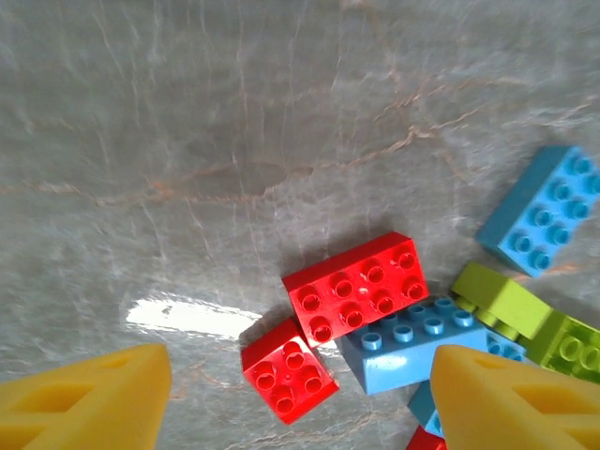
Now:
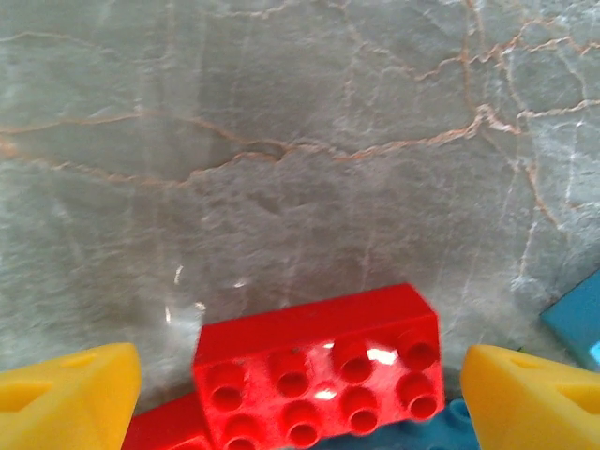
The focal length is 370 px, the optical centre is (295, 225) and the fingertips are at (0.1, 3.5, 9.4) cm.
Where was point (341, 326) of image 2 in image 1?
[363, 257]
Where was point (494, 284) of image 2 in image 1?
[442, 224]
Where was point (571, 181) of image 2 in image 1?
[468, 157]
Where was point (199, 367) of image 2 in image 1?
[291, 292]
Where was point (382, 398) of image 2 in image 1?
[393, 293]
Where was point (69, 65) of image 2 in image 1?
[197, 144]
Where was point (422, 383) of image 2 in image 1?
[413, 280]
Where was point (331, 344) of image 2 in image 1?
[360, 266]
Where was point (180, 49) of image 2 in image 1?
[252, 126]
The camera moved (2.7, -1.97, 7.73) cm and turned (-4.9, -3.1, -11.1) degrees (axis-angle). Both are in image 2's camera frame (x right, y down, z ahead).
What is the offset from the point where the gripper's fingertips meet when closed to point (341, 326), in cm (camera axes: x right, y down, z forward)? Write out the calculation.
In image 1: (363, 257)
Lens distortion: small
Without the rotation = (363, 257) rotated by (4.9, 3.1, 11.1) degrees = (379, 240)
Parallax in y = 240 - 326 = -86 px
Pixels from centre = 240 - 225 = 15 px
Depth = (focal length · move down - pixels from centre · move ahead) / parallax = (370 · (-1.97) - 15 · 7.73) / (-86) = (-728.9 - 115.95) / (-86) = -844.85 / (-86) = 9.8 cm
Right of the camera = (x - centre x) · depth / focal length = (341 - 295) · 9.8 / 370 = 1.2 cm
Down from the camera = (y - centre y) · depth / focal length = (326 - 225) · 9.8 / 370 = 2.7 cm
From the fingertips = (right, down, depth) - fingertips = (1.2, 2.7, 9.8) - (0.1, 3.5, 9.4) = (1.1, -0.8, 0.4) cm
Between the fingers? maybe
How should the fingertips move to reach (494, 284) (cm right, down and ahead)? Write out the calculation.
In image 1: (442, 224)
Lens distortion: small
Without the rotation = (442, 224) rotated by (4.9, 3.1, 11.1) degrees = (466, 223)
Parallax in y = 223 - 284 = -61 px
Pixels from centre = 223 - 225 = -2 px
Depth = (focal length · move down - pixels from centre · move ahead) / parallax = (370 · (-1.97) - (-2) · 7.73) / (-61) = (-728.9 - (-15.46)) / (-61) = -713.44 / (-61) = 11.7 cm
Right of the camera = (x - centre x) · depth / focal length = (494 - 295) · 11.7 / 370 = 6.3 cm
Down from the camera = (y - centre y) · depth / focal length = (284 - 225) · 11.7 / 370 = 1.9 cm
From the fingertips = (right, down, depth) - fingertips = (6.3, 1.9, 11.7) - (0.1, 3.5, 9.4) = (6.2, -1.6, 2.3) cm
Between the fingers? no
